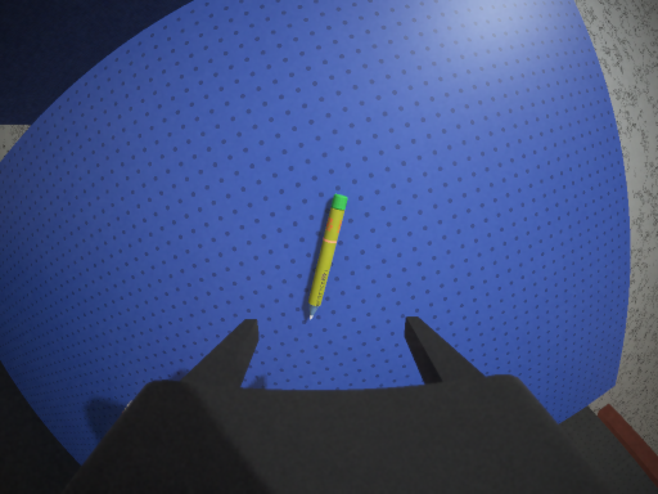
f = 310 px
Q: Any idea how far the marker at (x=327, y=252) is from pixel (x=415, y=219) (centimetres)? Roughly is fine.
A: A string stretched from the marker at (x=327, y=252) to pixel (x=415, y=219) would measure 8 centimetres.
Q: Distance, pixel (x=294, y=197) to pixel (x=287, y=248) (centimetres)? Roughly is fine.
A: The distance separating pixel (x=294, y=197) and pixel (x=287, y=248) is roughly 4 centimetres.
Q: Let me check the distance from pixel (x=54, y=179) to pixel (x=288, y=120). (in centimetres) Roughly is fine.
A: Pixel (x=54, y=179) and pixel (x=288, y=120) sit about 26 centimetres from each other.
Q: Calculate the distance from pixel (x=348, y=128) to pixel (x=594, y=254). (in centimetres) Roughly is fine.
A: Between pixel (x=348, y=128) and pixel (x=594, y=254), the distance is 30 centimetres.
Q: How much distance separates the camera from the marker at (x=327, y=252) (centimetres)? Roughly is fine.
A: The marker at (x=327, y=252) sits 25 centimetres from the camera.
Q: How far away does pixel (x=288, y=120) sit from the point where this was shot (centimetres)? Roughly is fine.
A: The camera's distance to pixel (x=288, y=120) comes out to 23 centimetres.
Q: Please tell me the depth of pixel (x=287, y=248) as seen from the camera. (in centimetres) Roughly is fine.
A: Seen from the camera, pixel (x=287, y=248) lies at a depth of 26 centimetres.
